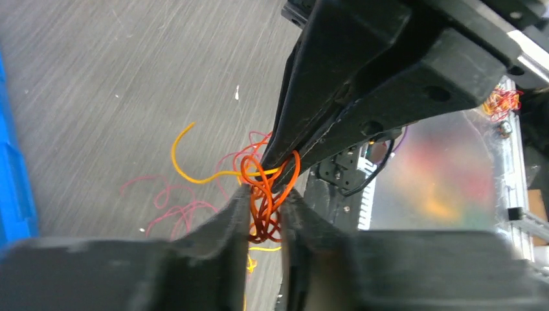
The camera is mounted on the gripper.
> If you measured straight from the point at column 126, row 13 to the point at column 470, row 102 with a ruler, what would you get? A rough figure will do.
Estimated: 46 cm.
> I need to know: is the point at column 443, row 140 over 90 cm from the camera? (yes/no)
No
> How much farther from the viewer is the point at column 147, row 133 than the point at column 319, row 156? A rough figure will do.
The point at column 147, row 133 is farther by 23 cm.
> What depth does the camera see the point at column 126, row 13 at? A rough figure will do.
That's 40 cm.
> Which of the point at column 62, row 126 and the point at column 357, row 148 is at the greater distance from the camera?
The point at column 357, row 148 sits farther back.
